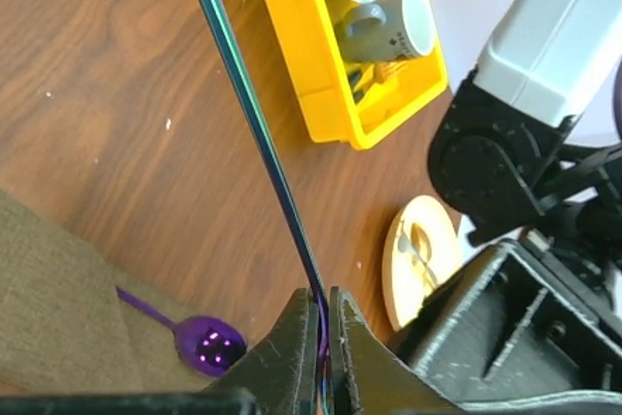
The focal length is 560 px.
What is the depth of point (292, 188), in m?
0.514
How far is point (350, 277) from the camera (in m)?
0.585
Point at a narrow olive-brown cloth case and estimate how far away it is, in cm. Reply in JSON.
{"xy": [21, 291], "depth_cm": 28.1}
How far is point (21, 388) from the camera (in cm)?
29.6
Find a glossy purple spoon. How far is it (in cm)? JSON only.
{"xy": [209, 343], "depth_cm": 37.4}
